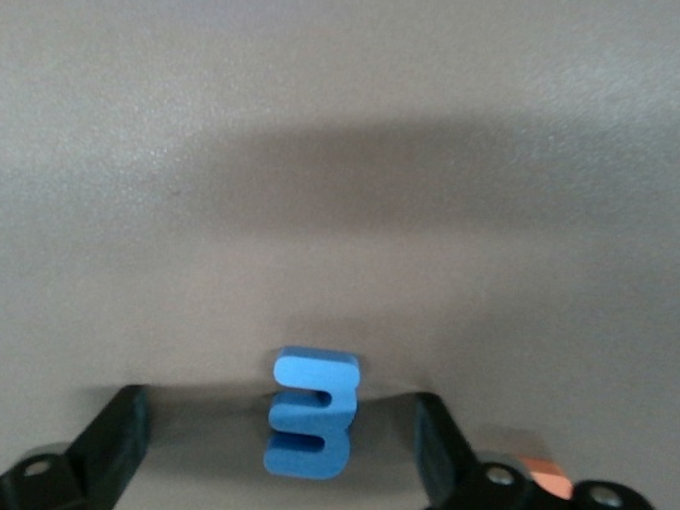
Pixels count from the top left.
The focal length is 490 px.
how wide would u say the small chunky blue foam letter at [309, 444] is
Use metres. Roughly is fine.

0.02 metres.

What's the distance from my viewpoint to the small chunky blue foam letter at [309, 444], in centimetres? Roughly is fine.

14 centimetres.

